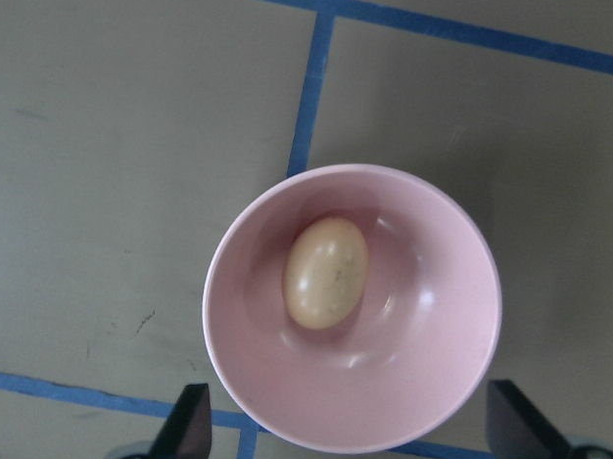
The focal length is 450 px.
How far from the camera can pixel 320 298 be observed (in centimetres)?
22.3

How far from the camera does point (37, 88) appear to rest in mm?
241

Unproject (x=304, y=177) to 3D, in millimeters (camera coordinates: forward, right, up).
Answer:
(195, -1, 22)

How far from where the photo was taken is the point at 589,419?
0.893ft

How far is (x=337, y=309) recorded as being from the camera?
0.225m

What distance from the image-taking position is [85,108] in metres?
0.243

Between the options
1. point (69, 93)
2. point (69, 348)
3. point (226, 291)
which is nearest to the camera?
point (226, 291)

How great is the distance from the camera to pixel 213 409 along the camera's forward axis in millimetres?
270

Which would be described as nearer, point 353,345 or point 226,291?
point 226,291

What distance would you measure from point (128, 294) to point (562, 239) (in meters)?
0.248

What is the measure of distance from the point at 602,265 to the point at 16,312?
0.337 meters

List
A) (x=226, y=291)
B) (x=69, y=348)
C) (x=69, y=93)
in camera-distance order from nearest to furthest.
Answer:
(x=226, y=291), (x=69, y=93), (x=69, y=348)

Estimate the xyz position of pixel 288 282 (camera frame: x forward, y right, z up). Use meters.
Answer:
(0.229, -0.009, -0.027)

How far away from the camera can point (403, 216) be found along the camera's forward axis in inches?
9.09

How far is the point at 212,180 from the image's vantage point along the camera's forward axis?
0.249m

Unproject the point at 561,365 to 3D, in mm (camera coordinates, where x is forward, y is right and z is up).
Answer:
(267, 151, -81)

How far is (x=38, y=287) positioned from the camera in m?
0.258

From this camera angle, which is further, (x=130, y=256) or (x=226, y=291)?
(x=130, y=256)

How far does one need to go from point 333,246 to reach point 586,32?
0.177 m

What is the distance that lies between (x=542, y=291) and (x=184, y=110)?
226 mm

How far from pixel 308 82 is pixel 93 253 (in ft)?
0.500

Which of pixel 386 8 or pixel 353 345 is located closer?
pixel 386 8

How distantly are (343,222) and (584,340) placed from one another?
0.164 meters
